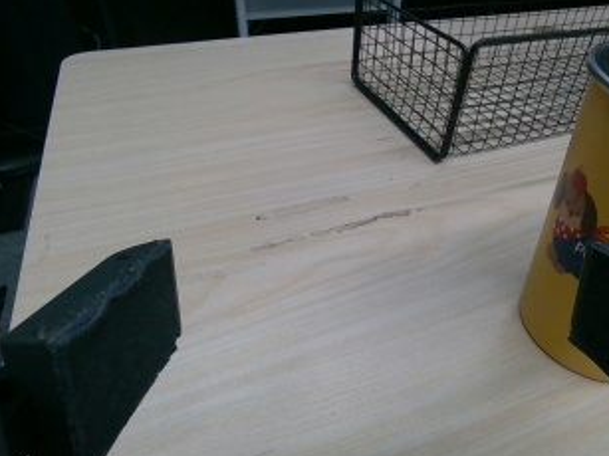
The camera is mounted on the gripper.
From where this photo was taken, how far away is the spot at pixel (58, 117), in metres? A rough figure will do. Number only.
0.35
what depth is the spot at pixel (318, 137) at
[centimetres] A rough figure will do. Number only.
32
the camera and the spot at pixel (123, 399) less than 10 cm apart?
Yes
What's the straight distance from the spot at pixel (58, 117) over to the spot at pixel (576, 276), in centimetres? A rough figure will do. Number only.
37
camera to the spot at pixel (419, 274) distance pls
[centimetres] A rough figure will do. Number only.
21
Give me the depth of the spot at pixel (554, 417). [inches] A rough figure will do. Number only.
6
